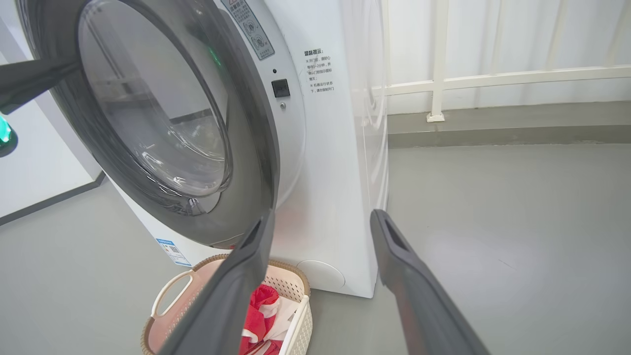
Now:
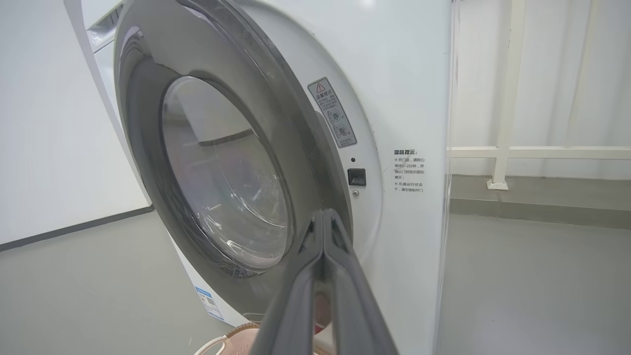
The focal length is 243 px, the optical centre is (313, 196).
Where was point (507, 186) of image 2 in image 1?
[443, 118]
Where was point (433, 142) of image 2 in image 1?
[334, 38]
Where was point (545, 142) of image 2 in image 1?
[475, 73]
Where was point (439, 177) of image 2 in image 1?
[344, 72]
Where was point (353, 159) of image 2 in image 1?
[274, 71]
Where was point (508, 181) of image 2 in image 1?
[444, 113]
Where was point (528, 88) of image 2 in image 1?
[459, 19]
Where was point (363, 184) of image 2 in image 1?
[287, 95]
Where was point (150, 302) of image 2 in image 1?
[115, 267]
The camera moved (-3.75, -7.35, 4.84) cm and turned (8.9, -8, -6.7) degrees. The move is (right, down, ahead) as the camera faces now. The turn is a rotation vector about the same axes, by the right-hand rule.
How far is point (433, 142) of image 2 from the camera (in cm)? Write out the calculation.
Match in image 1: (334, 38)
Lens distortion: small
With the camera's turn undone = (334, 38) rotated by (-8.9, 8, 6.7) degrees = (381, 89)
Parallax in y = 89 - 142 = -53 px
Pixels from centre = 89 - 196 = -107 px
Depth = (focal length × move down - pixels from centre × move ahead) / parallax = (243 × (-7.35) - (-107) × 4.84) / (-53) = (-1786.05 - (-517.88)) / (-53) = -1268.17 / (-53) = 23.9 cm
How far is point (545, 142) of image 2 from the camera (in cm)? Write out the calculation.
Match in image 1: (475, 73)
Lens distortion: too large to triangulate
Depth by eye ≈ 98.7 cm
